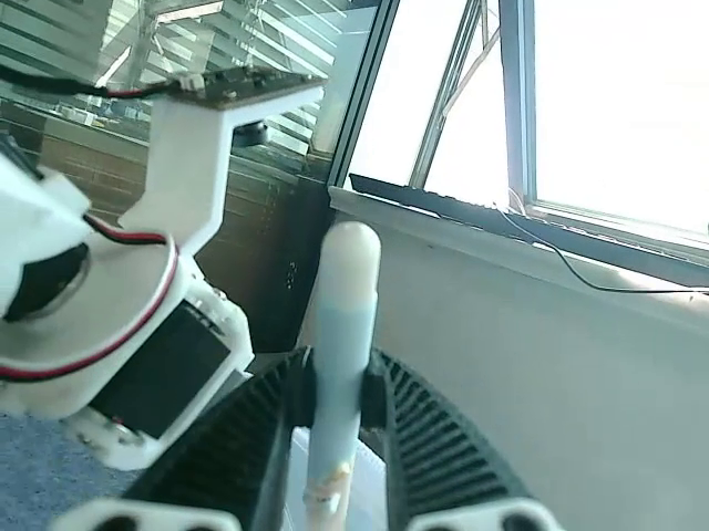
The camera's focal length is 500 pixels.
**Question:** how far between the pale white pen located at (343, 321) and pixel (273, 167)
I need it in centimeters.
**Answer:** 63.7 cm

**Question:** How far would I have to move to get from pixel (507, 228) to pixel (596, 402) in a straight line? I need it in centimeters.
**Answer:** 18.1 cm

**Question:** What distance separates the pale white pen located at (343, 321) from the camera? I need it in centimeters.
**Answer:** 11.0 cm

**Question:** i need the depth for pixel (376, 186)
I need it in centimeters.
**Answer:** 63.5 cm

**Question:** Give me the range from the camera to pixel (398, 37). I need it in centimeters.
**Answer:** 74.4 cm

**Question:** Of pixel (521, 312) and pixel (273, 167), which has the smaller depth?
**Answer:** pixel (521, 312)

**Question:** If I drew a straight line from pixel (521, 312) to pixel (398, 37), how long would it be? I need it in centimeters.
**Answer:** 46.3 cm

